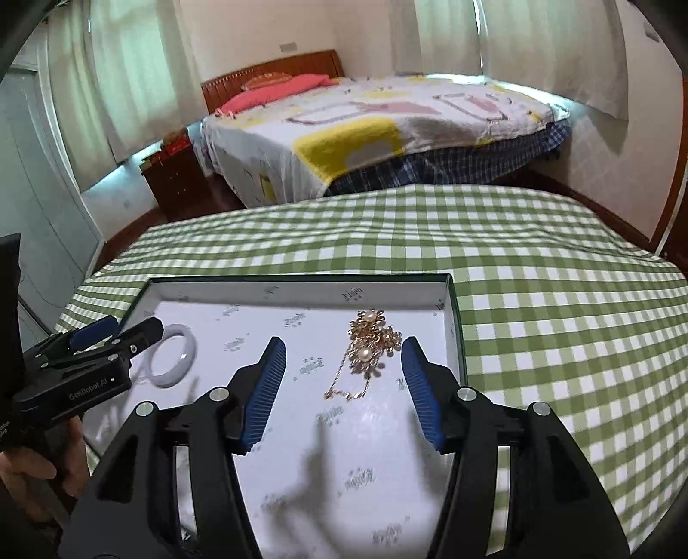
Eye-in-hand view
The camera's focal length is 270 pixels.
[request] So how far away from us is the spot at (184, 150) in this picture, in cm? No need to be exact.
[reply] The depth is 158 centimetres.
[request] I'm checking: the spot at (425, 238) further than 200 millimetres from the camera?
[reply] Yes.
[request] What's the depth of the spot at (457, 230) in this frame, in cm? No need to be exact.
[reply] I'd say 30 centimetres.
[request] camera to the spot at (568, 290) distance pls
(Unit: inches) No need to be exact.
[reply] Approximately 7 inches.
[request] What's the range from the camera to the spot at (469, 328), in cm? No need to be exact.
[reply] About 19 centimetres from the camera.
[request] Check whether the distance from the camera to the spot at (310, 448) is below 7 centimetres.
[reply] No.
